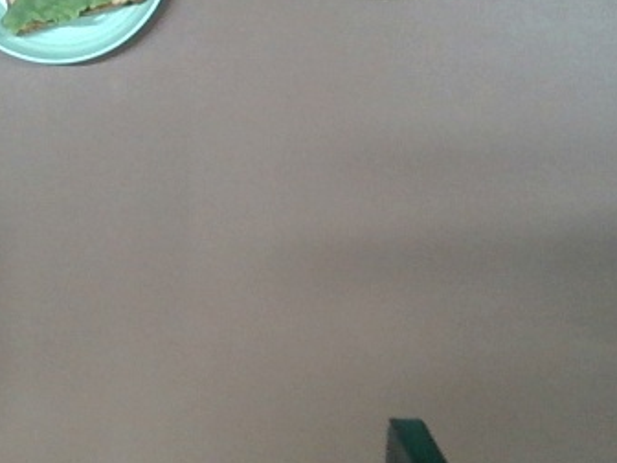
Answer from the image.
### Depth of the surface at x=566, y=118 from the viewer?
Somewhere near 66.3 cm.

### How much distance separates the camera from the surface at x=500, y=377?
Roughly 71.5 cm from the viewpoint.

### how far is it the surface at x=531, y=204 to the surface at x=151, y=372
Approximately 38.5 cm.

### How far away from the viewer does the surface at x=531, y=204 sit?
Roughly 67.8 cm.

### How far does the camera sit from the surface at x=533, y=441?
The depth is 73.5 cm.

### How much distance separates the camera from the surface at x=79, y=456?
About 68.4 cm.

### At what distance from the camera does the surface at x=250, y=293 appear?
66.5 cm from the camera.

